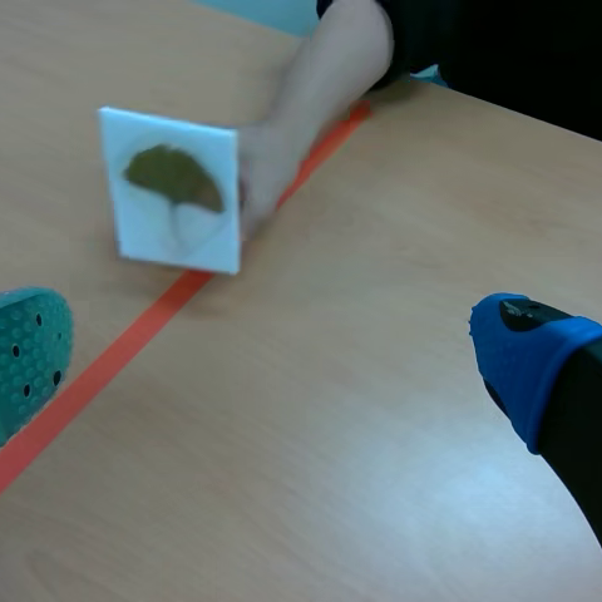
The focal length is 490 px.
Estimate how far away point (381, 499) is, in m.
0.298
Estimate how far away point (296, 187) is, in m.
0.466
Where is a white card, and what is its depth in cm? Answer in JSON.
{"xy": [161, 231], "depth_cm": 33.9}
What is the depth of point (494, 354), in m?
0.101
